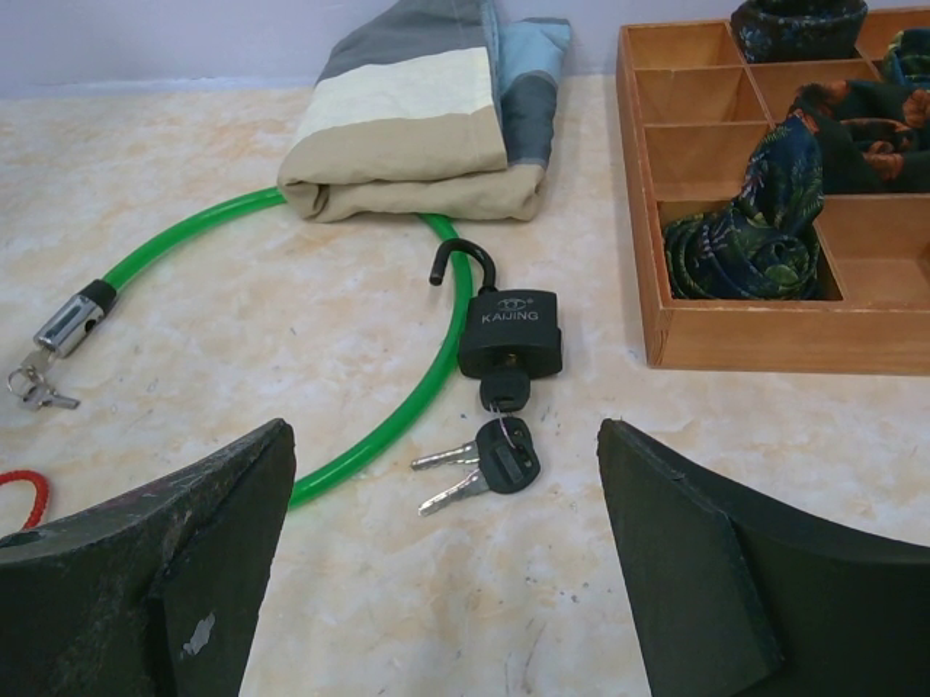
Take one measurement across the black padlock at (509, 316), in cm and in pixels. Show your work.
True size: about 5.6 cm
Endpoints: (463, 332), (556, 300)
Apparent size = sqrt((556 - 463)^2 + (332 - 300)^2) = 98 px
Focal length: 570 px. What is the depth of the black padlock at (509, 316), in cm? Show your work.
Distance = focal length * true size / apparent size = 570 * 5.6 / 98 = 32.6 cm
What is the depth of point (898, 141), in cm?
33.5
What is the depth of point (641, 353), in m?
0.324
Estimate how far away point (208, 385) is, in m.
0.346
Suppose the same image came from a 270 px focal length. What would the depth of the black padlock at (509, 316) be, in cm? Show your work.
Distance = focal length * true size / apparent size = 270 * 5.6 / 98 = 15.4 cm
